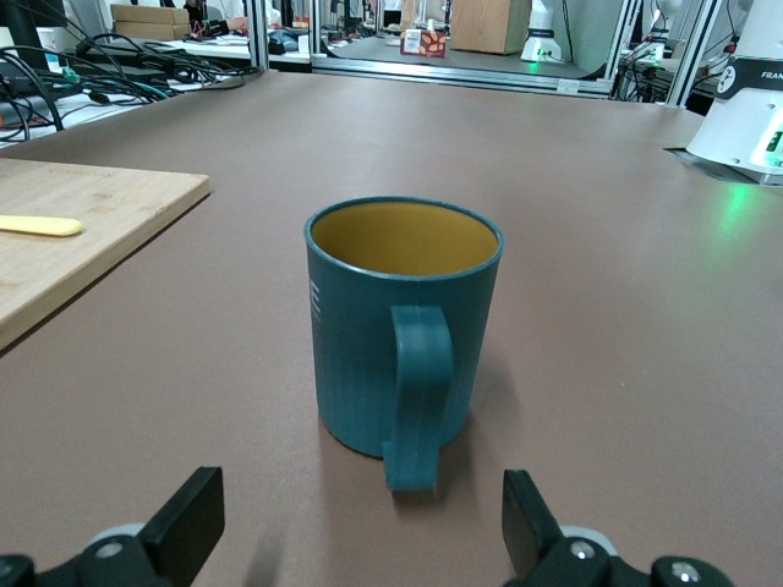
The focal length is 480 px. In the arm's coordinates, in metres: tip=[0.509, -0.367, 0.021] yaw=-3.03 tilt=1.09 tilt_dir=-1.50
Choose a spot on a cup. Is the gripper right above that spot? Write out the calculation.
Cup: at (382, 314)
Spot straight below the gripper: (364, 528)
Error right in the picture ≈ 0.004 m
Error up in the picture ≈ 0.034 m
Picture right, in the arm's axes = (cos(yaw), sin(yaw)) = (cos(-3.03), sin(-3.03)) = (-0.994, -0.111)
Picture up, in the arm's axes = (-sin(yaw), cos(yaw)) = (0.111, -0.994)
Move = error right × picture right + error up × picture up = 0.004 × (-0.994, -0.111) + 0.034 × (0.111, -0.994) = (0.000, -0.034) m
Goal = tip + move = (0.509, -0.367) + (0.000, -0.034) = (0.509, -0.401) m
Length of the move = √(0.000² + (-0.034)²) = 0.034 m
Lined up (within 0.02 m)? 0.034 ≥ 0.02, so no
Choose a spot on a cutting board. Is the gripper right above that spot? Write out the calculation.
Cutting board: at (124, 207)
Spot straight below the gripper: (364, 528)
Error right in the picture ≈ -0.216 m
Error up in the picture ≈ 0.277 m
Picture right, in the arm's axes = (cos(yaw), sin(yaw)) = (cos(-3.03), sin(-3.03)) = (-0.994, -0.111)
Picture up, in the arm's axes = (-sin(yaw), cos(yaw)) = (0.111, -0.994)
Move = error right × picture right + error up × picture up = -0.216 × (-0.994, -0.111) + 0.277 × (0.111, -0.994) = (0.245, -0.251) m
Goal = tip + move = (0.509, -0.367) + (0.245, -0.251) = (0.754, -0.618) m
Length of the move = √(0.245² + (-0.251)²) = 0.351 m
Lined up (within 0.02 m)? 0.351 ≥ 0.02, so no
